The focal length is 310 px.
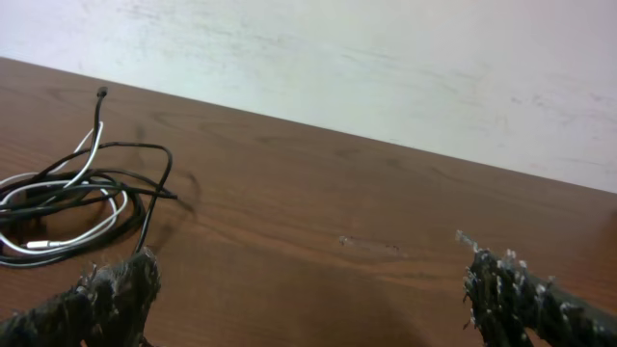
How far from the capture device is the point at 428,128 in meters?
0.59

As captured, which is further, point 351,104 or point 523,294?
point 351,104

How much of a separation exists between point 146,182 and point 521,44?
60.1 cm

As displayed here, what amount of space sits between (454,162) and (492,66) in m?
0.18

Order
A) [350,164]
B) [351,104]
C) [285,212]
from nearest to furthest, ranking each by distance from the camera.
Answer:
1. [285,212]
2. [350,164]
3. [351,104]

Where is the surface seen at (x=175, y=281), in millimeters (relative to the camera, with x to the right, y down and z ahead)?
(-116, 98, 278)

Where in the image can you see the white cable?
(82, 226)

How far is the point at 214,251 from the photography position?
0.32 m

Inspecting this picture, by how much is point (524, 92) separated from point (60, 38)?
0.88m

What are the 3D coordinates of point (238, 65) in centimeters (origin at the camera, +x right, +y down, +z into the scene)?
(-12.6, -20.2, 58.8)

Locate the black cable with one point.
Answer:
(168, 168)

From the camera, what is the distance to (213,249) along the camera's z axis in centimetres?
31.7

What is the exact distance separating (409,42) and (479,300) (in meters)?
0.52

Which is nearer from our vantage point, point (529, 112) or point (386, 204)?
point (386, 204)

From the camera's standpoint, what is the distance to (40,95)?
534 millimetres

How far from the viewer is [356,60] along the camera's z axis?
551mm

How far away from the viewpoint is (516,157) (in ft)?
1.95

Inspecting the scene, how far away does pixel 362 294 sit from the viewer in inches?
11.83

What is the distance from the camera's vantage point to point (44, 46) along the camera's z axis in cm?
62.8
